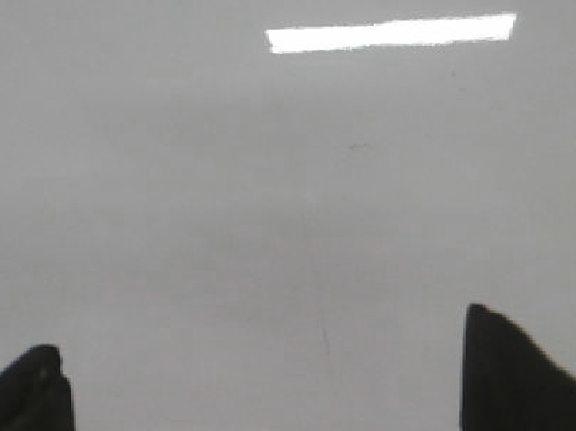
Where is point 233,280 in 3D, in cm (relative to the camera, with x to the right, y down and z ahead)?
(-2.7, 3.2, 35.1)

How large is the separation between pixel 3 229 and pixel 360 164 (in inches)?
7.23

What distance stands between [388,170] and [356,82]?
0.144ft

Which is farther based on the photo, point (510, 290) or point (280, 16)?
point (510, 290)

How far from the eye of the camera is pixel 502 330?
11.5cm

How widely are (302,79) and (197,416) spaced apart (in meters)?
0.18

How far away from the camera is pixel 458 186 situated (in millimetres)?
332

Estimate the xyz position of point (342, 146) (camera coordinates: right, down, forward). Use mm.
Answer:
(25, -33, 331)

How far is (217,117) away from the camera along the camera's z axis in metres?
0.33

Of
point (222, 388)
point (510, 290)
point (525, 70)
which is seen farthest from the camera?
point (222, 388)

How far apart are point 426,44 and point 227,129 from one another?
99 mm

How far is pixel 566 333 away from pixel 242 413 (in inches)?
6.48

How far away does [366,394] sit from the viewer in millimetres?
362

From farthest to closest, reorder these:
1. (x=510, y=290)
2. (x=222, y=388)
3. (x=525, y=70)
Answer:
(x=222, y=388) → (x=510, y=290) → (x=525, y=70)

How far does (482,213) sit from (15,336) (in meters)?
0.24

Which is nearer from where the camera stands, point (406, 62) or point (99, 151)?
point (406, 62)

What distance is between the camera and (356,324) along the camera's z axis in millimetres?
351

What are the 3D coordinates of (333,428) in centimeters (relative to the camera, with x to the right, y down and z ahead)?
(2.3, 11.0, 36.9)

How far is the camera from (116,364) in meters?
0.37

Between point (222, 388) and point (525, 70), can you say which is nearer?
point (525, 70)

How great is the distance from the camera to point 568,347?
347mm

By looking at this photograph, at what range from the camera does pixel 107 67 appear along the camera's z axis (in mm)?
333

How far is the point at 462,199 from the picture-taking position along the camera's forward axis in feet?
1.09
